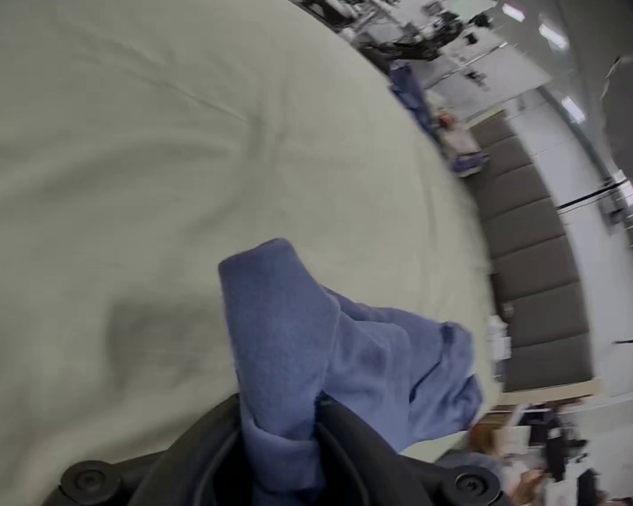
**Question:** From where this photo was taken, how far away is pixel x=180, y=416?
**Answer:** 4 in

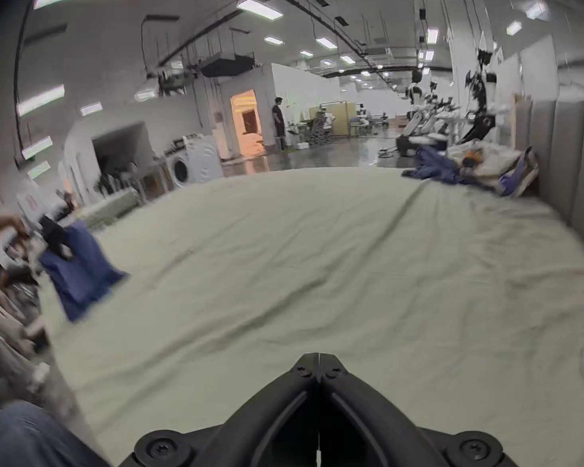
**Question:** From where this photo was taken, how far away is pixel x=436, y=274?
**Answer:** 10 in

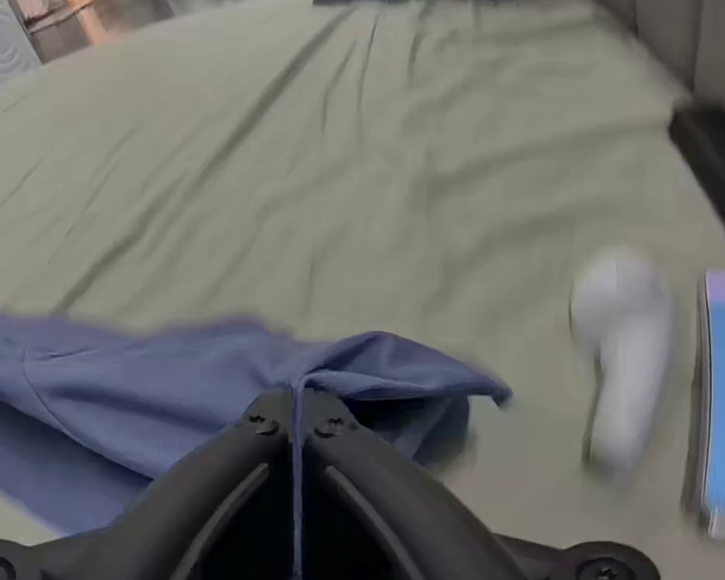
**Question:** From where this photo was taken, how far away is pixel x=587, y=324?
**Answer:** 10 in

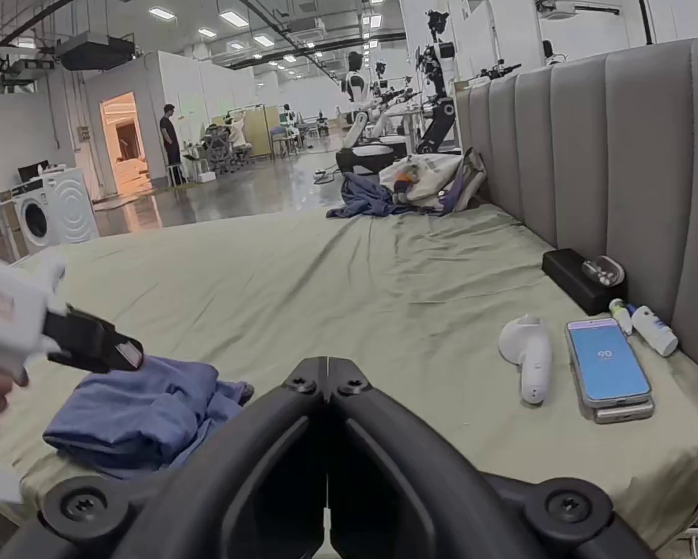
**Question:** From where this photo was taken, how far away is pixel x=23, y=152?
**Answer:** 191 in

